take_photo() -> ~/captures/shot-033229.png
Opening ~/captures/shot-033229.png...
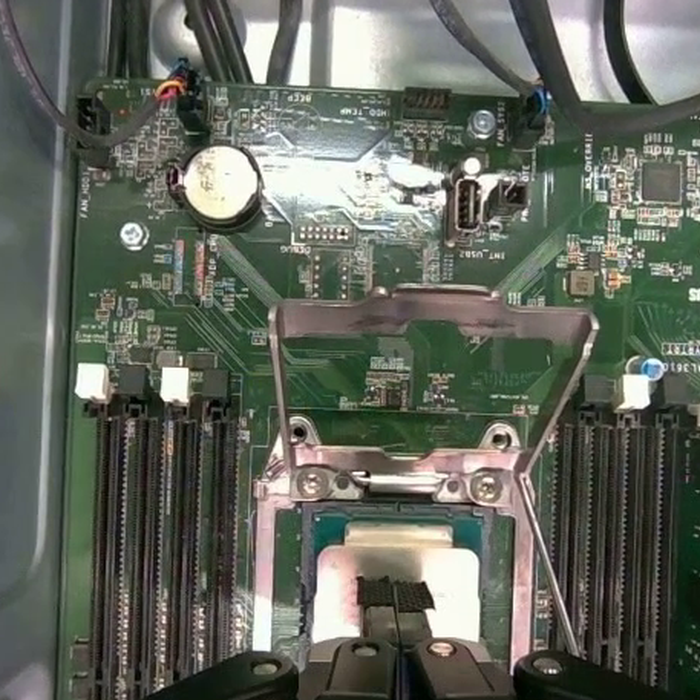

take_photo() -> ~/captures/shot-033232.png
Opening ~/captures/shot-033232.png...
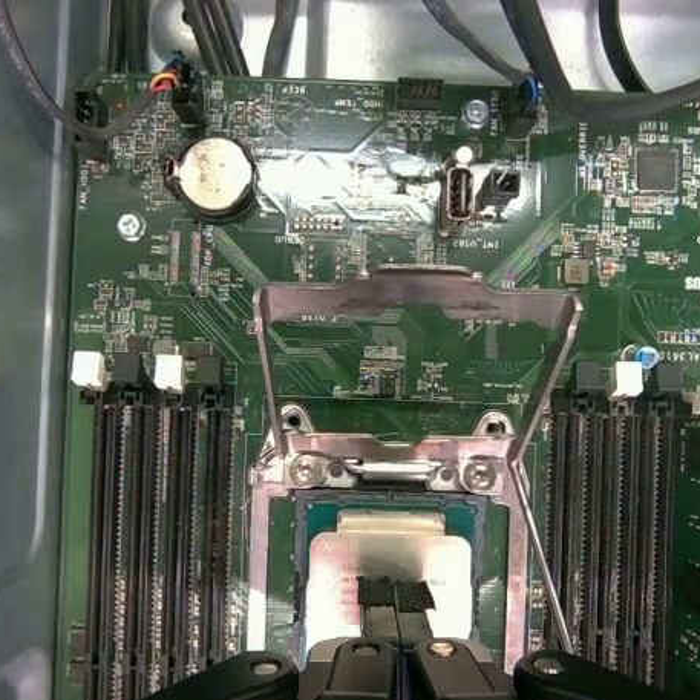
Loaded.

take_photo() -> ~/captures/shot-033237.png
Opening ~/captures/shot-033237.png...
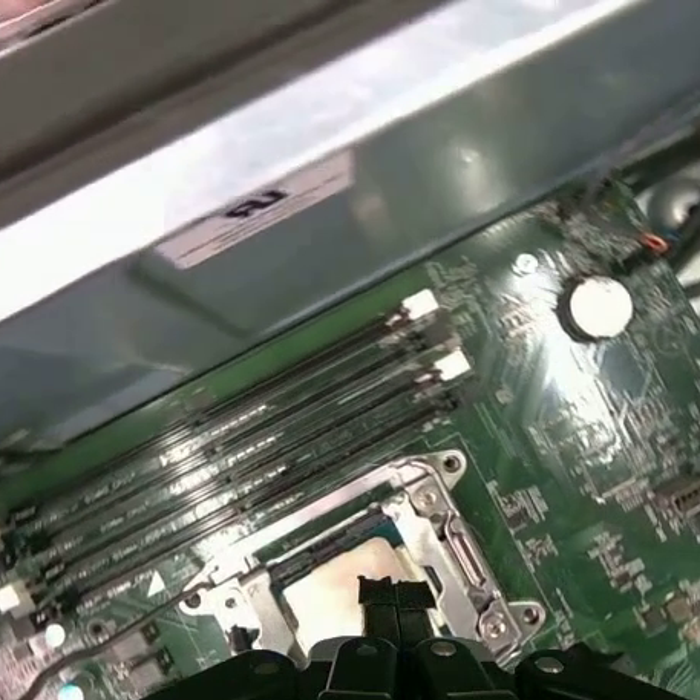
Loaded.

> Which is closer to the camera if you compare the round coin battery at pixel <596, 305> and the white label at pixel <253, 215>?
Should be the white label.
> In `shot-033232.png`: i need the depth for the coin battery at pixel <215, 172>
Its depth is about 165 mm.
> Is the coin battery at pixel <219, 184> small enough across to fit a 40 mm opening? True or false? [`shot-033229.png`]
true
